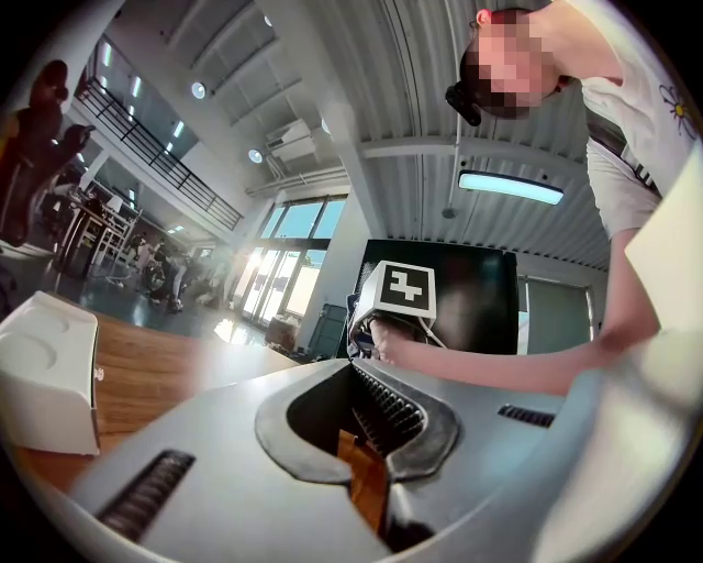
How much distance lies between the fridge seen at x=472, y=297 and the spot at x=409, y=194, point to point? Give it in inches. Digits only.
90.8
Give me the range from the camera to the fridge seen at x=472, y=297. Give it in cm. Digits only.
30.7
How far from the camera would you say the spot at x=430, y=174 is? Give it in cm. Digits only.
175.3
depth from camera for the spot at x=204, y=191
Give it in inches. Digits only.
164.6
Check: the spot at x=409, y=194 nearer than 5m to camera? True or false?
True.
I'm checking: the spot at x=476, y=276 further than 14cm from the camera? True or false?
True.
